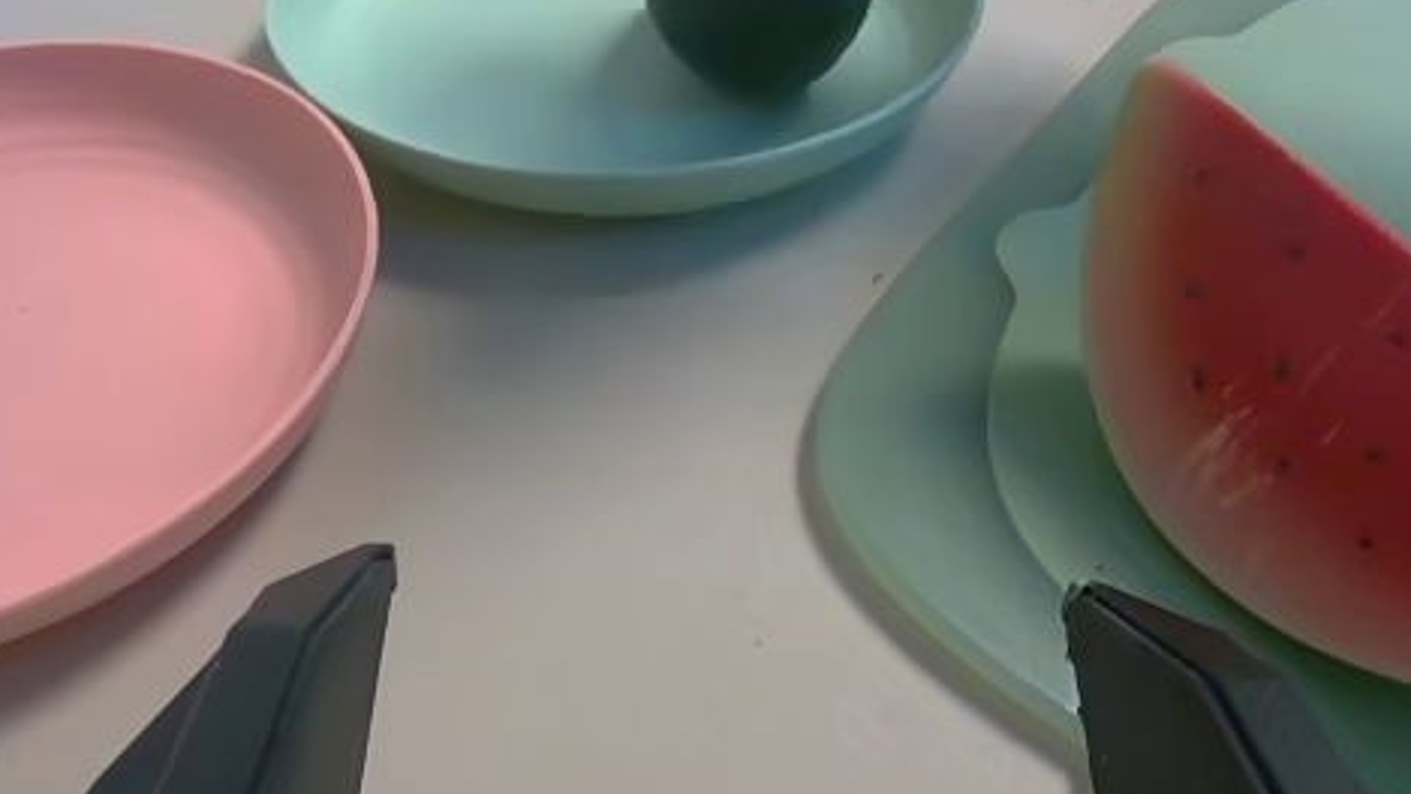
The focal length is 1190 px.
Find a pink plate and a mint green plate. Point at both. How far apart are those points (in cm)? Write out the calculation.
Pink plate: at (13, 305), depth ≈ 27.0 cm
Mint green plate: at (455, 10), depth ≈ 34.4 cm
Offset in the image plane ≈ 13.5 cm
Depth offset = 34.4 - 27.0 = 7.4 cm
Distance = √(offset in the image plane² + depth offset²) = √(13.5² + 7.4²) = 15.4 cm
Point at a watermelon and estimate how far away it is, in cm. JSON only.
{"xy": [1331, 419], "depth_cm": 18.0}
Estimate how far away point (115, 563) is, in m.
0.197
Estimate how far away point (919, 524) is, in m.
0.222
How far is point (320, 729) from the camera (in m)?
0.100
